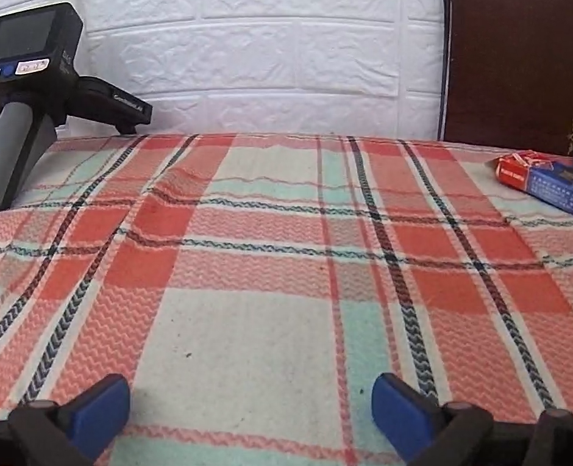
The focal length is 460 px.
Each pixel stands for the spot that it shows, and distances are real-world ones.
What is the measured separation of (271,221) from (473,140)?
28.6cm

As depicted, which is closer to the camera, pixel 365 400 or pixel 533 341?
pixel 365 400

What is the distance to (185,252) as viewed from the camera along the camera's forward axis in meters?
0.234

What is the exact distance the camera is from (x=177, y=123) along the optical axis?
1.520ft

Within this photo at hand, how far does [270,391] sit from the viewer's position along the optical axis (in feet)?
0.506

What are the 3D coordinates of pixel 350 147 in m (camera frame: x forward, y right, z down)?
(0.400, 0.058, -0.077)

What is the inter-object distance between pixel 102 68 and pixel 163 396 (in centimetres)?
39.8

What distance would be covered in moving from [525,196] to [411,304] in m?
0.179

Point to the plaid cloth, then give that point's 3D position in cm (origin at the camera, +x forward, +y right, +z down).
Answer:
(260, 279), at (21.4, -1.2, 2.2)

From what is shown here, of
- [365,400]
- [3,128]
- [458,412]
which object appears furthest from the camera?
[3,128]

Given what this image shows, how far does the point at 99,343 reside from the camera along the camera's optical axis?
0.568 ft

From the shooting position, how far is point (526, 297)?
0.675 feet

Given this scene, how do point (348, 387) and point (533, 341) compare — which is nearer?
point (348, 387)

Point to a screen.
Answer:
[24, 36]

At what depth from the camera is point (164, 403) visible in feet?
0.481

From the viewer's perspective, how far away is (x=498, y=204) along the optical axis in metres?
0.298

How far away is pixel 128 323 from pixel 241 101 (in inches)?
12.65

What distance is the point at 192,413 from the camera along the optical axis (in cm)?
14.4

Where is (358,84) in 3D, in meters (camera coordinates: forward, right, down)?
(0.442, 0.074, -0.151)
